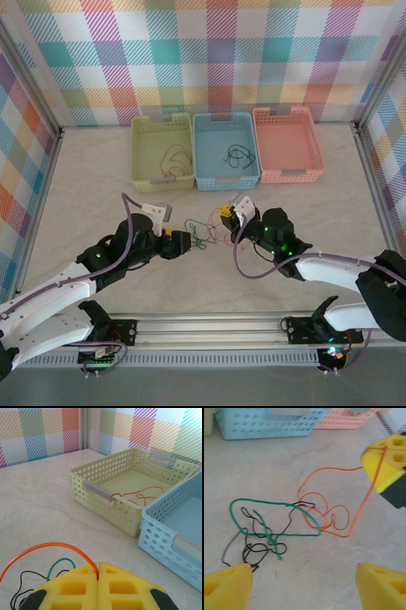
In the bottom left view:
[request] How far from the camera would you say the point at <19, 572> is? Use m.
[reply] 0.259 m
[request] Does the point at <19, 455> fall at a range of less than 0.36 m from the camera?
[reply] nope
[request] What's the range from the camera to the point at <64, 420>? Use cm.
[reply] 69.7 cm
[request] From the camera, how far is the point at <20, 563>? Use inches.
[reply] 10.7 in
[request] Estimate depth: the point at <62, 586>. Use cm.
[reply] 6.8 cm
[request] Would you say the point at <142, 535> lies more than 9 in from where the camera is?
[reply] yep
